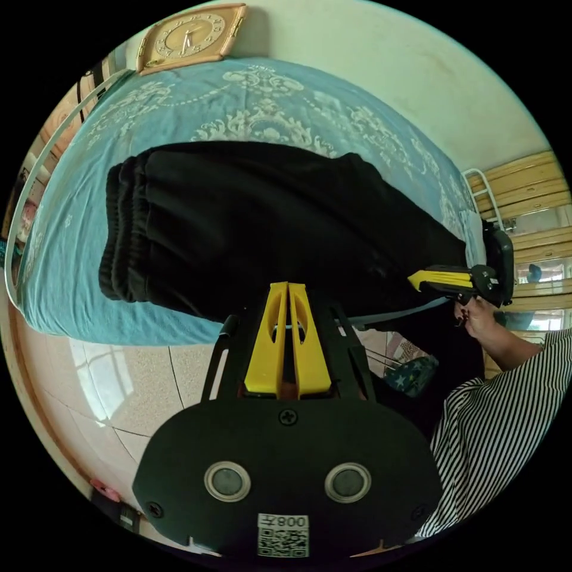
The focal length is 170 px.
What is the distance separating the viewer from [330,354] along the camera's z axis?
0.074 m

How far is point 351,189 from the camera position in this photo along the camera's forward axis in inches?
10.53

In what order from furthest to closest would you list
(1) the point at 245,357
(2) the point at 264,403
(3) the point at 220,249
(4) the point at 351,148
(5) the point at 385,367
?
1. (5) the point at 385,367
2. (4) the point at 351,148
3. (3) the point at 220,249
4. (1) the point at 245,357
5. (2) the point at 264,403

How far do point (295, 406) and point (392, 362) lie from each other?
4.355 ft

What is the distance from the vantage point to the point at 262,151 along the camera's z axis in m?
0.204

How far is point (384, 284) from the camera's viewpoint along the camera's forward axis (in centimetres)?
27.0

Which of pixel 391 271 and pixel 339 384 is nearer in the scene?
pixel 339 384

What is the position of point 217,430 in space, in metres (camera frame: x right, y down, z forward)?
(-0.024, 0.047, 0.041)

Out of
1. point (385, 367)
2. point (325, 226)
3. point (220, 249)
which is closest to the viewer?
point (220, 249)

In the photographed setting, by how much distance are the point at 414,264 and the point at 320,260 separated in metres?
0.252

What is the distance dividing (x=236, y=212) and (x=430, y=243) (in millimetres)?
468

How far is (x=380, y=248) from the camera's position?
0.901 feet

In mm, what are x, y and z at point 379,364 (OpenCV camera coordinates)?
(632, 507, 1007)

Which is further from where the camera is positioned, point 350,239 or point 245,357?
point 350,239

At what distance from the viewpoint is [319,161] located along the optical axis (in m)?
0.245

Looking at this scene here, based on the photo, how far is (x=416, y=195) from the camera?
1.220ft

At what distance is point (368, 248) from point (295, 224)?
0.136m

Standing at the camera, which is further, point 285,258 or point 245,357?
point 285,258

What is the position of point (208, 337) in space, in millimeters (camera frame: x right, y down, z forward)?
(-105, 60, 200)

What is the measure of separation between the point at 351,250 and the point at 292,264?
0.327ft

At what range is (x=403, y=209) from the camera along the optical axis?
1.037ft

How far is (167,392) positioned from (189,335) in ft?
3.499

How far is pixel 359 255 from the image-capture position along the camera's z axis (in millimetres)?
250
